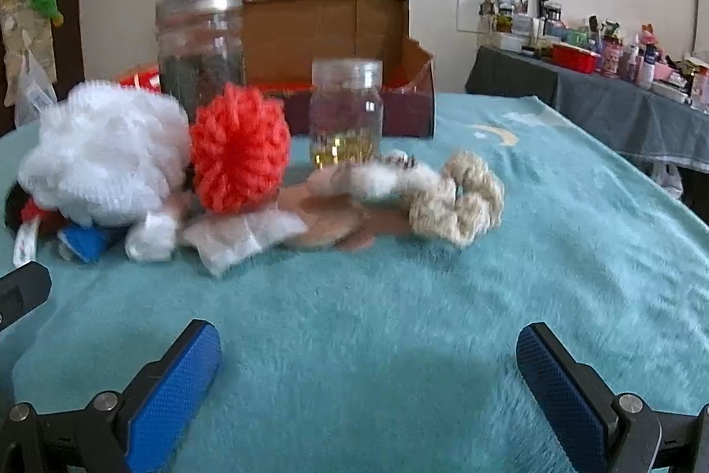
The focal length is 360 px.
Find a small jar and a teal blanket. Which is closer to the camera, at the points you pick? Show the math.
Small jar: at (347, 113), depth ≈ 19.2 cm
Teal blanket: at (428, 305), depth ≈ 13.7 cm
Comparison: 13.7 < 19.2
Closer to the camera: teal blanket
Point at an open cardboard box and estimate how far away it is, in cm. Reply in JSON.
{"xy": [335, 31], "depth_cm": 48.3}
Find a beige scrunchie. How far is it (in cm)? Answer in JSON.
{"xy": [457, 200], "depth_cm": 16.6}
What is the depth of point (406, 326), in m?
0.13
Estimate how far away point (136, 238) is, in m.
0.15
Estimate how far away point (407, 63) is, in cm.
43.8
